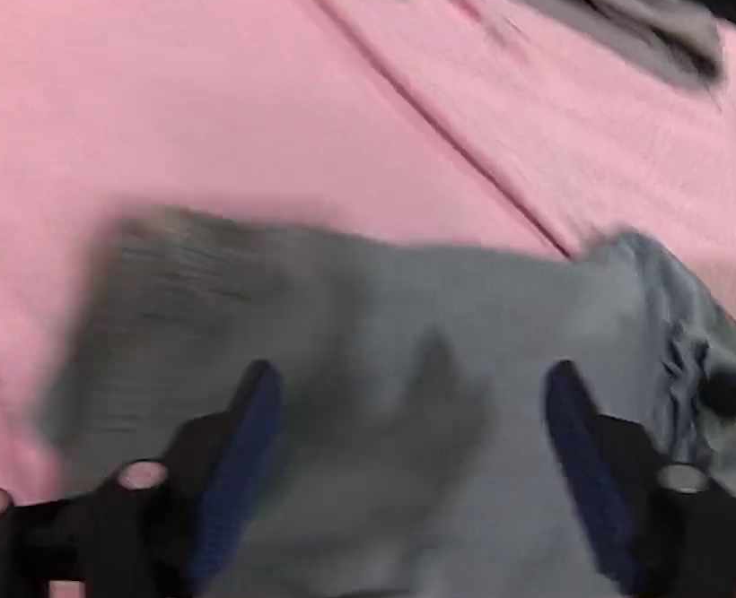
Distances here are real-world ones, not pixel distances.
* **straight-line distance the spot at <120, 265> to the spot at <241, 117>:** 8.6 centimetres
* **measured distance the spot at <217, 545> to the spot at <426, 164>:** 21.4 centimetres
* **lens-to-spot at <426, 164> distance:** 25.7 centimetres
* **distance camera to the spot at <5, 116>:** 18.7 centimetres
* **the spot at <217, 545> depth estimate:** 7.5 centimetres
* **sensor-to-spot at <576, 297> distance:** 25.3 centimetres
* **shallower of the spot at <120, 265> and the spot at <274, 133>:** The spot at <120, 265>
